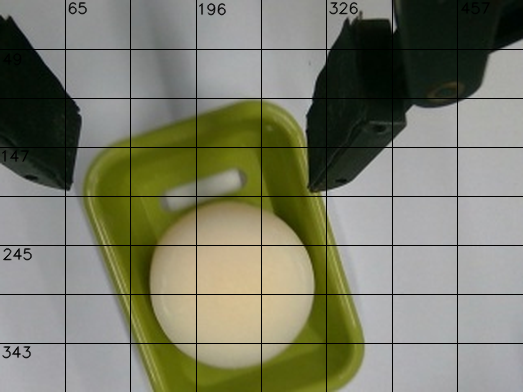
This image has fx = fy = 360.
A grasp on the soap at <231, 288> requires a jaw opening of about 66 mm.
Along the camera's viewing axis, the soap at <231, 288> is 134 mm out.
